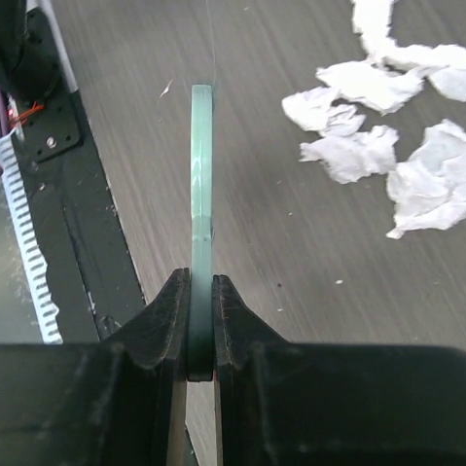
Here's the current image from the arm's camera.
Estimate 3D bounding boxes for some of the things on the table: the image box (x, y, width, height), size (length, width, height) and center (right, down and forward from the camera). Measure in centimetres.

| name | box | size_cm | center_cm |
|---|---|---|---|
| crumpled white tissue | [300, 125, 99, 59] | [8.8, 4.5, 1.9] | [11.2, -7.2, 37.2] |
| crumpled white tissue | [316, 61, 107, 54] | [9.5, 4.2, 1.9] | [12.9, -14.4, 38.0] |
| crumpled white tissue | [282, 87, 57, 44] | [5.0, 4.7, 1.5] | [7.5, -12.6, 38.8] |

